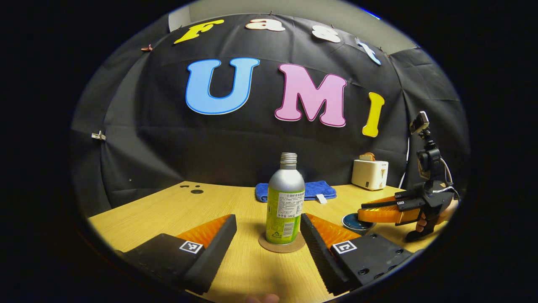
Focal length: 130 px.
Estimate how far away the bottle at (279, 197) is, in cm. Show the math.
True size ≈ 6.2 cm
Edges: (267, 197), (303, 199)
Size in pixels = √((303 − 267)² + (199 − 197)²) = 36 px
Depth = focal length × true size ÷ size in pixels = 130 × 6.2 ÷ 36 = 22.4 cm
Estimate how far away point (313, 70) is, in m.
0.545
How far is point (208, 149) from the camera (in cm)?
56.8
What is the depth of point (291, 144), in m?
0.591
